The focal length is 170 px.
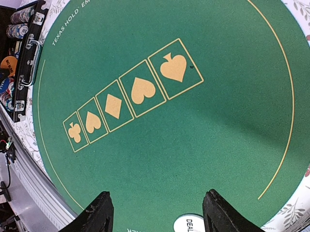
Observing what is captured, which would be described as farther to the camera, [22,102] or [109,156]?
[22,102]

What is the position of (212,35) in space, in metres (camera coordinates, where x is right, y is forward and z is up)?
(0.059, 0.151, 0.084)

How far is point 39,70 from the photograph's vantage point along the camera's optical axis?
0.922 ft

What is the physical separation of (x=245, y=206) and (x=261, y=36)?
0.185 m

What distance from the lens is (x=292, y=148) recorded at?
0.126 metres

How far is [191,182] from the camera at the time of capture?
0.565 feet

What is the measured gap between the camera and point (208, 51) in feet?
0.507

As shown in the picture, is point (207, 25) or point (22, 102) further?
point (22, 102)

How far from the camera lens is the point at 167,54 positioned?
6.79 inches

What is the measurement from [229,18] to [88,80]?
0.652 ft

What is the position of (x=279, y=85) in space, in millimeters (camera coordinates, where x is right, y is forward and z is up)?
(121, 129, 29)

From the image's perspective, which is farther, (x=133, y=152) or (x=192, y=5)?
(x=133, y=152)

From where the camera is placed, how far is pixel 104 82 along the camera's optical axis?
208mm

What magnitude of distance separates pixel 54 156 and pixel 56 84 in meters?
0.137

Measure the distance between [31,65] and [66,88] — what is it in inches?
6.66

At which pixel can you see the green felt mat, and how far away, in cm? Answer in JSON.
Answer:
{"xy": [194, 145], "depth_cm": 16.8}

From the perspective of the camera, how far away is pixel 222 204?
7.1cm

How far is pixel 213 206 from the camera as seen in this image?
0.253 feet
